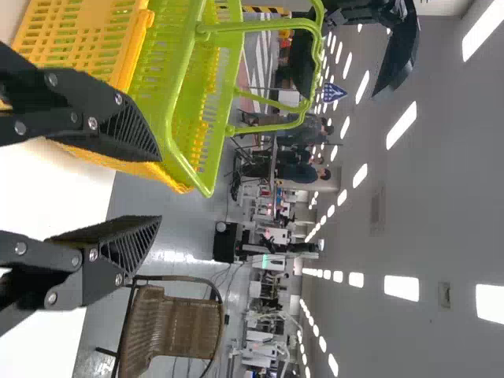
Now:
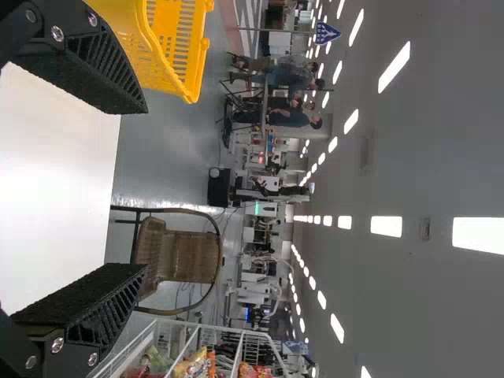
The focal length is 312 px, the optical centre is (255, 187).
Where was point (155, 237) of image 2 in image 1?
[151, 306]
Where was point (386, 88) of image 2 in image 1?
[394, 145]
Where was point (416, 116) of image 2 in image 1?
[427, 174]
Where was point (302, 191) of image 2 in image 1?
[310, 248]
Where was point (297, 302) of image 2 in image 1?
[306, 365]
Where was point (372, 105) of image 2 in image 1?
[382, 161]
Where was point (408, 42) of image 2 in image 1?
[414, 102]
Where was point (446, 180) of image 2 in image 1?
[463, 242]
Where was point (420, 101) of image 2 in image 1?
[431, 159]
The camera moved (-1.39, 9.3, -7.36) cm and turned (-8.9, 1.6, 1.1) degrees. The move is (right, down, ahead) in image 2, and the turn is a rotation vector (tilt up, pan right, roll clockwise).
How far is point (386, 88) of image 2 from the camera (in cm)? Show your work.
Match in image 1: (394, 145)
Lens distortion: small
Without the rotation = (394, 145) rotated by (8.9, -1.6, -1.1) degrees = (387, 92)
Shift in y = 92 - 88 = 4 px, too small to triangulate
Depth: about 489.3 cm
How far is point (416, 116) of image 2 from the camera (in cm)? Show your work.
Match in image 1: (427, 174)
Lens distortion: small
Without the rotation = (427, 174) rotated by (8.9, -1.6, -1.1) degrees = (418, 122)
Shift in y = 122 - 116 = 6 px, too small to triangulate
Depth: about 383.0 cm
